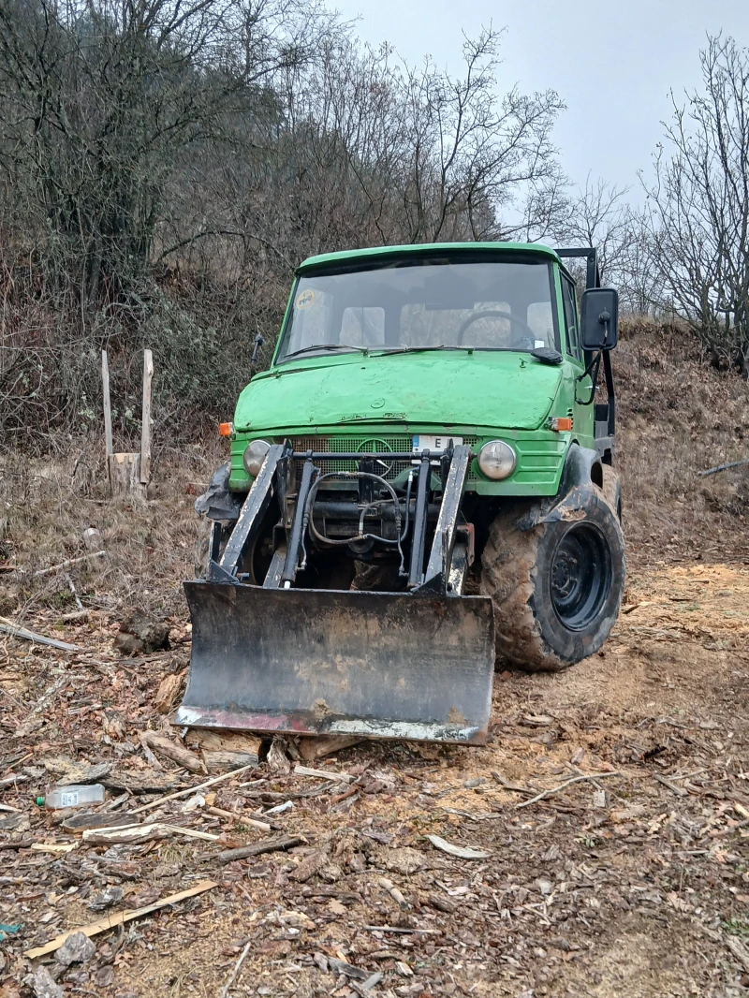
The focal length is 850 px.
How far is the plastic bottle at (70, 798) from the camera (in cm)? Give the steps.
Opposite edges: (44, 798), (105, 794)
Physical size ≈ 24.9 cm
Apparent size = √((105 − 44)² + (798 − 794)²) = 61 px
Distance = focal length × physical size / apparent size = 850 × 24.9 / 61 = 347.0 cm
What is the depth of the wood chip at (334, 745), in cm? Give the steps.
Opposite edges: (298, 744), (361, 741)
Physical size ≈ 28.8 cm
Apparent size = √((361 − 298)² + (744 − 741)²) = 63 px
Distance = focal length × physical size / apparent size = 850 × 28.8 / 63 = 388.6 cm
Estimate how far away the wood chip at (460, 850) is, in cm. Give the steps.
Opposite edges: (425, 835), (488, 856)
Physical size ≈ 23.3 cm
Apparent size = √((488 − 425)² + (856 − 835)²) = 66 px
Distance = focal length × physical size / apparent size = 850 × 23.3 / 66 = 300.1 cm
